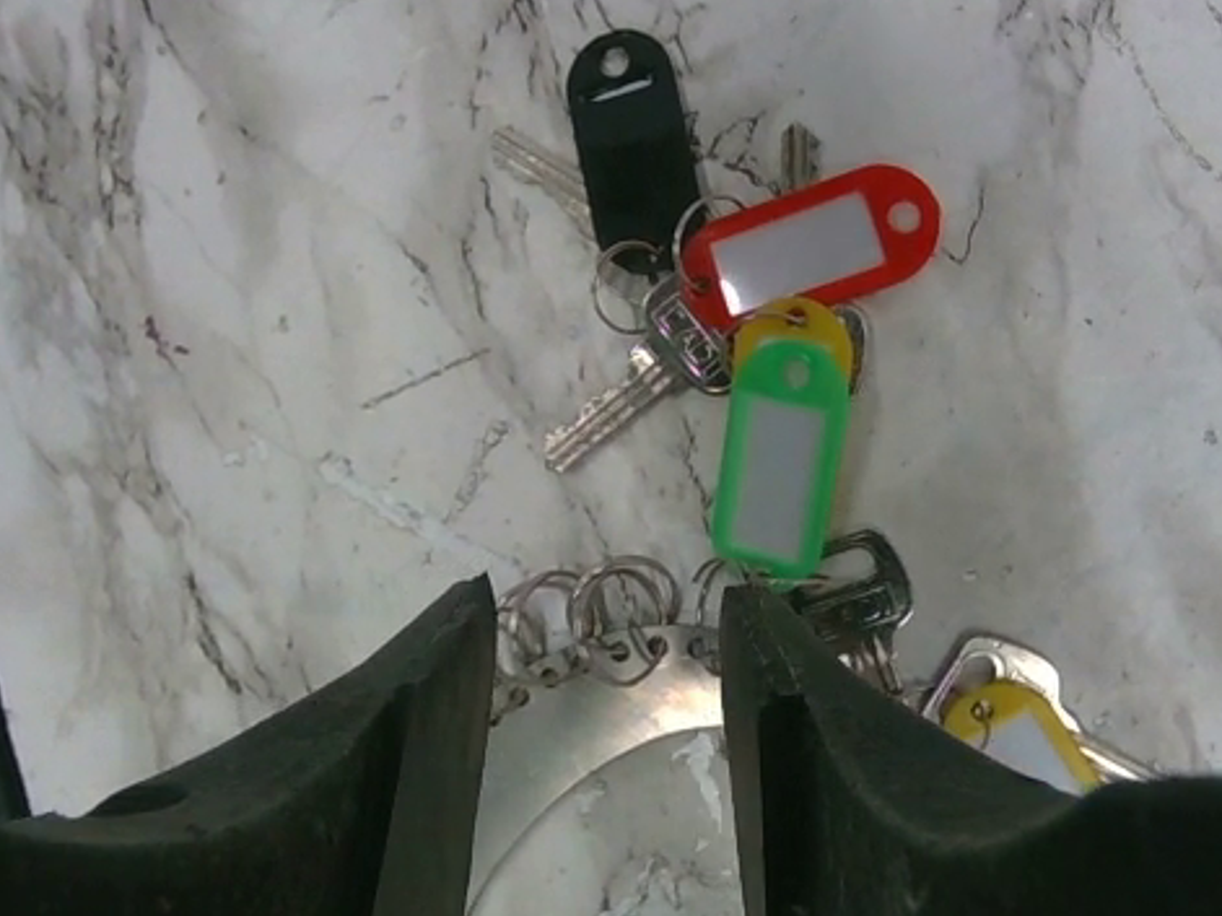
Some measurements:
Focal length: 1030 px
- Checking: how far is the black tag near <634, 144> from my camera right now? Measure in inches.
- Estimated at 7.8 in.
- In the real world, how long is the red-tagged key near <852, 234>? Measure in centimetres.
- Approximately 4.9 cm.
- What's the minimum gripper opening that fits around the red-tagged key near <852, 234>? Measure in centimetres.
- 2.2 cm, roughly.
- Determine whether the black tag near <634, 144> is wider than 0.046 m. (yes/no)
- No
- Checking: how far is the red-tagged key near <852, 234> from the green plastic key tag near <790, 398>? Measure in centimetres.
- They're about 3.2 cm apart.
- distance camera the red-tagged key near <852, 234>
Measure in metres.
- Roughly 0.187 m.
